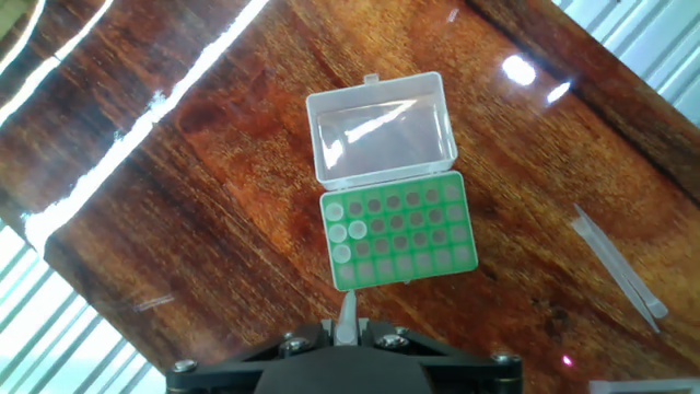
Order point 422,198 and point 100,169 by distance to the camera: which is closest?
Point 422,198.
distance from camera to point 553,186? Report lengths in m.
About 0.554 m.
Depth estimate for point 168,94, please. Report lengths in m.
About 0.570 m.
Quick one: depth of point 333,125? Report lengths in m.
About 0.560 m.
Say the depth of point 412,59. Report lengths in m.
About 0.561 m.
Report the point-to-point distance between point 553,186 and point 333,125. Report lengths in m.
About 0.257 m.
